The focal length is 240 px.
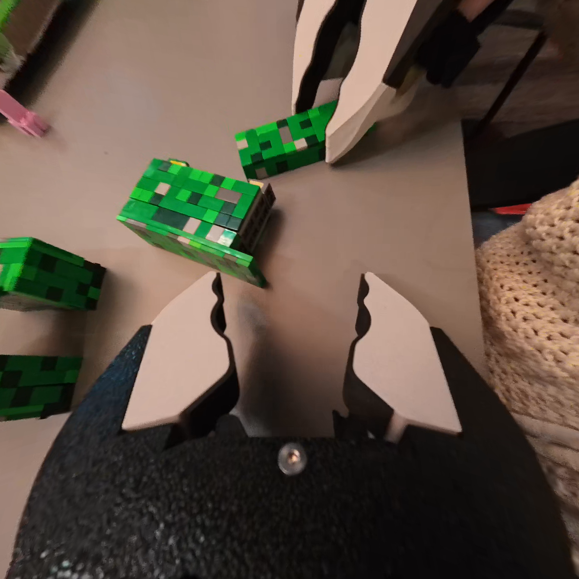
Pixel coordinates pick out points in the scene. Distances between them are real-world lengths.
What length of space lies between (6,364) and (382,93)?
0.240 meters

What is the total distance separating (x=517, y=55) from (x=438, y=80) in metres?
1.600

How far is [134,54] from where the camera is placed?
0.260 m

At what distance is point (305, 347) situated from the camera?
0.144m

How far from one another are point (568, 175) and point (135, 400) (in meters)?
0.421

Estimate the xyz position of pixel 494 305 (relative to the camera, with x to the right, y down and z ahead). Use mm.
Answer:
(131, 10, 155)

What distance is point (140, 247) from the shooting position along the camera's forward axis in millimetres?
184

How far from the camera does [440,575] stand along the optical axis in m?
0.037

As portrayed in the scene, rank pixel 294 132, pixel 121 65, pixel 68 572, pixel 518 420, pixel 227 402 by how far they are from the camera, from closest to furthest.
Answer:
pixel 68 572
pixel 227 402
pixel 518 420
pixel 294 132
pixel 121 65

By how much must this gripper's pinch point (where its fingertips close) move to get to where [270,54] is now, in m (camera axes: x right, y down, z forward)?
(-0.018, -0.211, 0.083)

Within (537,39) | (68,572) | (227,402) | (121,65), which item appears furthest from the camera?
(537,39)

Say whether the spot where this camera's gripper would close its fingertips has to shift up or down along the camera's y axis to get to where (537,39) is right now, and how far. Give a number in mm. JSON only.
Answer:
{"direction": "up", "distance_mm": 681}

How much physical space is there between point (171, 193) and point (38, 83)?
29.1cm

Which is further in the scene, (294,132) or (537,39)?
(537,39)

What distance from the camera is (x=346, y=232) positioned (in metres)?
0.163

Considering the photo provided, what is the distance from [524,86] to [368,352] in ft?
5.338

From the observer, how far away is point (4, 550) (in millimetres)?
135

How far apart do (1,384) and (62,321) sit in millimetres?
61

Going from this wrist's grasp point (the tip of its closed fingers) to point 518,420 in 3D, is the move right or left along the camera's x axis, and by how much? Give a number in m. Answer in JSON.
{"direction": "right", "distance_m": 0.120}

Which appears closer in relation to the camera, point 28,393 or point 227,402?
point 227,402

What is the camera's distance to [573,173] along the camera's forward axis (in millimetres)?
260

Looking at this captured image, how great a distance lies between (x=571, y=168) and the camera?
0.859 ft

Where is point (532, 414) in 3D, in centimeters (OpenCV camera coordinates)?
(13.0, 6.7, 13.1)

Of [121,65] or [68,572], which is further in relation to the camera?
[121,65]

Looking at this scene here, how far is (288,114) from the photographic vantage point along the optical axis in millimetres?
202

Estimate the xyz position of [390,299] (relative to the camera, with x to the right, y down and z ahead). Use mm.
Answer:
(43, 4, 103)

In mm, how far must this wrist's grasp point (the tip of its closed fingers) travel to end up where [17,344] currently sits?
204
